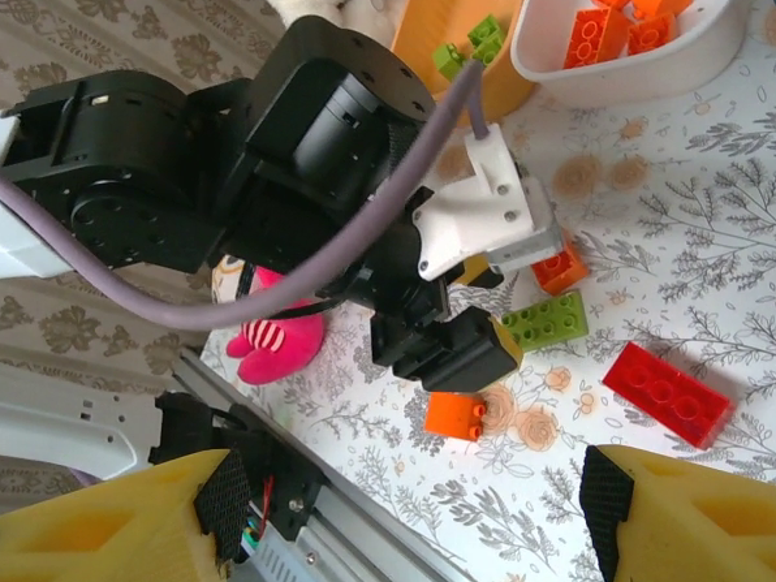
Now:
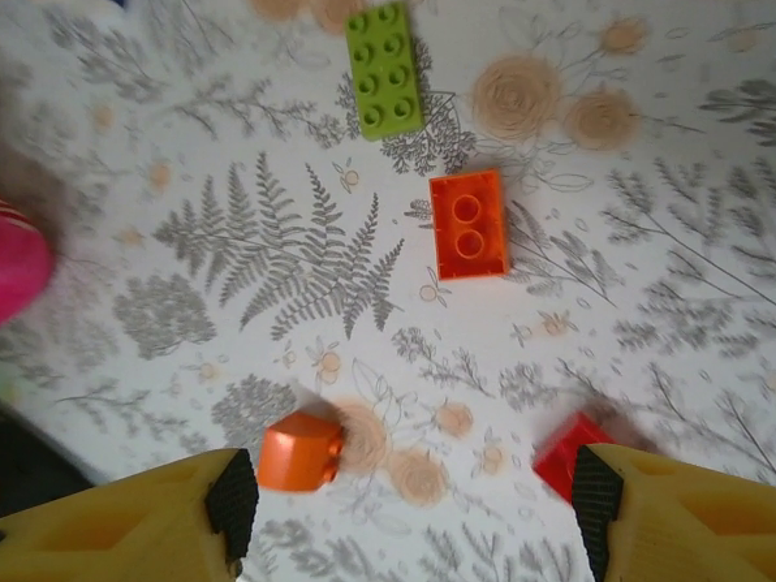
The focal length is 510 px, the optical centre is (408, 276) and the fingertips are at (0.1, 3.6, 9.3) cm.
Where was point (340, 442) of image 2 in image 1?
[481, 406]
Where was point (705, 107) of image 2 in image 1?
[689, 147]
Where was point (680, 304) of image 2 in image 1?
[700, 262]
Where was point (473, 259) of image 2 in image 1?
[555, 270]
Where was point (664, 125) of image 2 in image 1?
[666, 164]
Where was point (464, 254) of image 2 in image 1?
[550, 268]
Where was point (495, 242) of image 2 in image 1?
[572, 257]
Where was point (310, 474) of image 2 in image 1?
[462, 437]
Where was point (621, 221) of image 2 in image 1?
[650, 224]
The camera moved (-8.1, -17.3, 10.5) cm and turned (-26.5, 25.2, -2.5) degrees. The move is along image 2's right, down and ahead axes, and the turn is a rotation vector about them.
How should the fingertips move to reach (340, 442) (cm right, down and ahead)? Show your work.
Match in image 1: (481, 406)
Lens distortion: small
With the camera's turn undone = (481, 406) rotated by (26.5, -25.2, 2.5) degrees = (247, 160)
Disparity in y = 160 − 442 = -282 px
Pixels from centre = 160 − 276 = -116 px
Depth = (focal length × move down − pixels from centre × move ahead) / disparity = (510 × (-17.3) − (-116) × 10.5) / (-282) = (-8823 − (-1218)) / (-282) = -7605 / (-282) = 27.0 cm
Right of the camera = (x − centre x) × depth / focal length = (340 − 408) × 27.0 / 510 = -3.6 cm
Down from the camera = (y − centre y) × depth / focal length = (442 − 276) × 27.0 / 510 = 8.8 cm
From the fingertips = (right, down, depth) − fingertips = (-3.6, 8.8, 27.0) − (0.1, 3.6, 9.3) = (-3.7, 5.2, 17.7) cm
Between the fingers? no
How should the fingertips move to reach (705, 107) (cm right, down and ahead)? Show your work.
Match in image 1: (689, 147)
Lens distortion: small
With the camera's turn undone = (689, 147) rotated by (26.5, -25.2, 2.5) degrees = (481, -108)
Disparity in x = 481 − 705 = -224 px
Pixels from centre = 481 − 408 = 73 px
Depth = (focal length × move right − pixels from centre × move ahead) / disparity = (510 × (-8.1) − 73 × 10.5) / (-224) = (-4131 − 766.5) / (-224) = -4897.5 / (-224) = 21.9 cm
Right of the camera ≈ 12.9 cm
Down from the camera ≈ -7.4 cm
From the fingertips = (right, down, depth) − fingertips = (12.9, -7.4, 21.9) − (0.1, 3.6, 9.3) = (12.8, -11.0, 12.6) cm
Between the fingers? no
